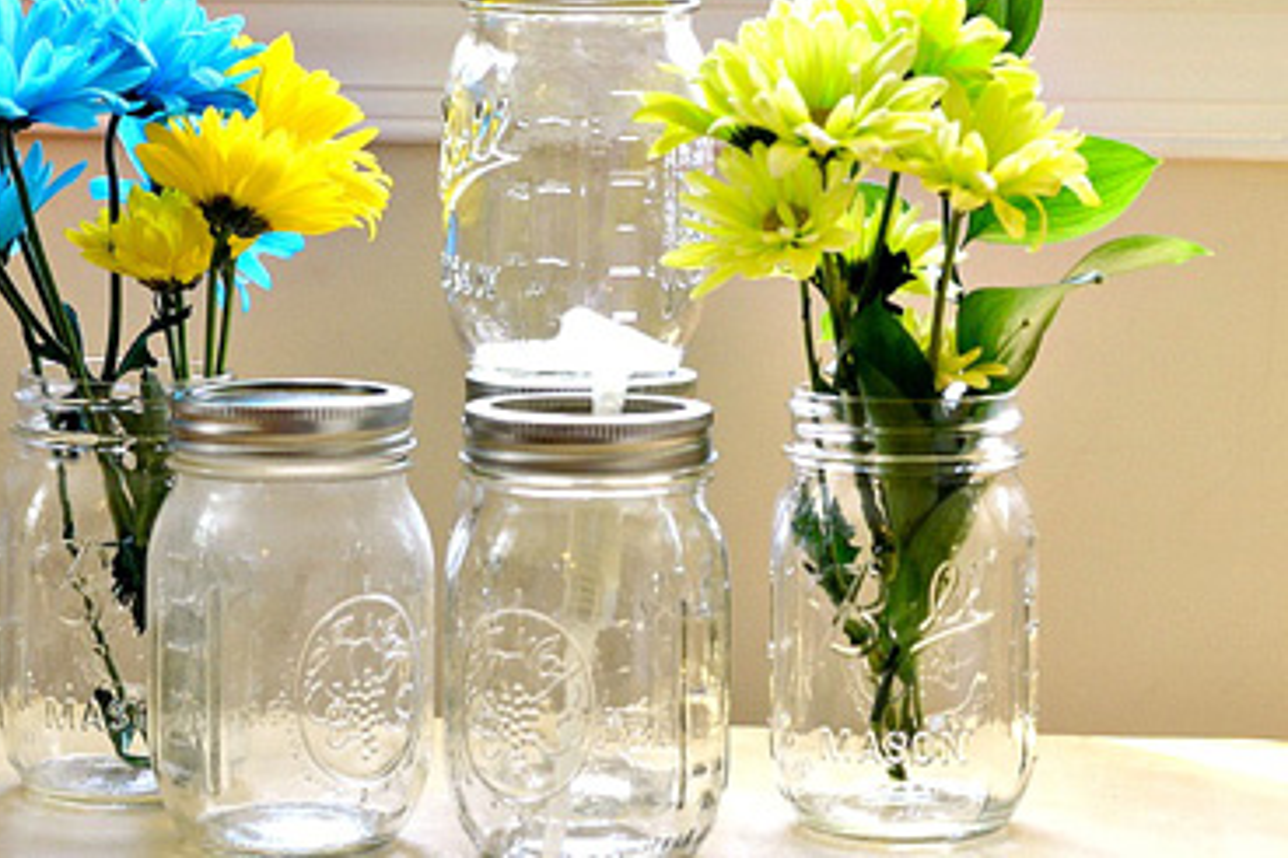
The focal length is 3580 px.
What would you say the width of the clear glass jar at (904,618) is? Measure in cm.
7.7
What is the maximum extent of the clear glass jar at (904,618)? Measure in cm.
12.9
